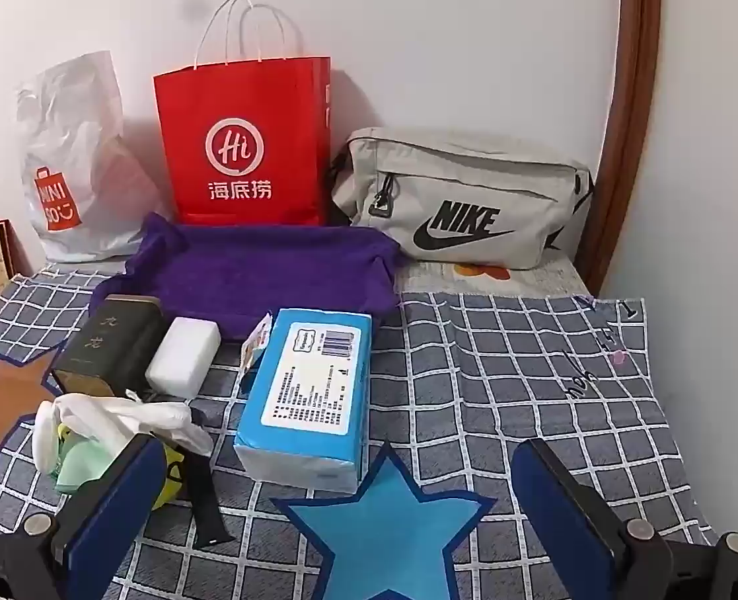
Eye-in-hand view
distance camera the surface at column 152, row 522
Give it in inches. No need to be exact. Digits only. 10
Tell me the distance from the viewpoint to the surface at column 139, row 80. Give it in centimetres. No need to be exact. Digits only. 54
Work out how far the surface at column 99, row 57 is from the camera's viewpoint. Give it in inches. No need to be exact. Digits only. 15
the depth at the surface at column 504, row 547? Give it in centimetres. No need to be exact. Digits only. 25
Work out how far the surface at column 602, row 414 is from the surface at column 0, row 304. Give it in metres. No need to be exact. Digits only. 0.82
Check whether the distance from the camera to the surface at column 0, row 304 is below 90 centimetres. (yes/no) Yes.
